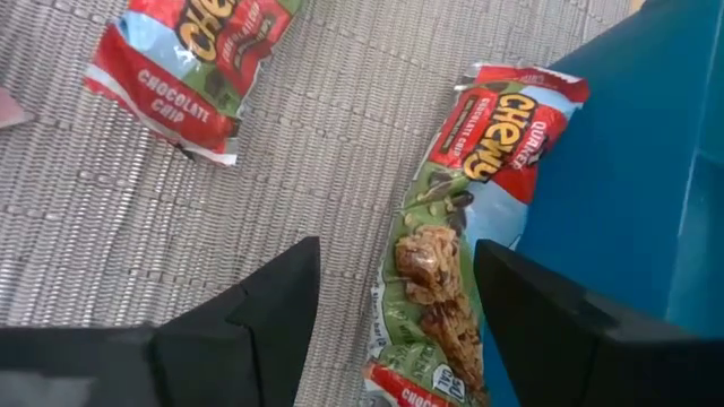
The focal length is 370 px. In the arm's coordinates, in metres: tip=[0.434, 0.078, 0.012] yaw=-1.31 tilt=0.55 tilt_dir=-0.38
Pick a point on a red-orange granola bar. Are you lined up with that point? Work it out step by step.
Red-orange granola bar: at (447, 260)
Spot straight below the gripper: (380, 262)
Error right in the picture ~ 0.016 m
Error up in the picture ~ 0.001 m
Picture right, in the arm's axes = (cos(yaw), sin(yaw)) = (cos(-1.31), sin(-1.31)) = (0.258, -0.966)
Picture up, in the arm's axes = (-sin(yaw), cos(yaw)) = (0.966, 0.258)
Move = error right * picture right + error up * picture up = 0.016 * (0.258, -0.966) + 0.001 * (0.966, 0.258) = (0.005, -0.015) m
Goal = tip + move = (0.434, 0.078) + (0.005, -0.015) = (0.439, 0.063) m
Distance to move = sqrt(0.005**2 + (-0.015)**2) = 0.016 m
Lined up (within 0.02 m)? 0.016 < 0.02, so yes
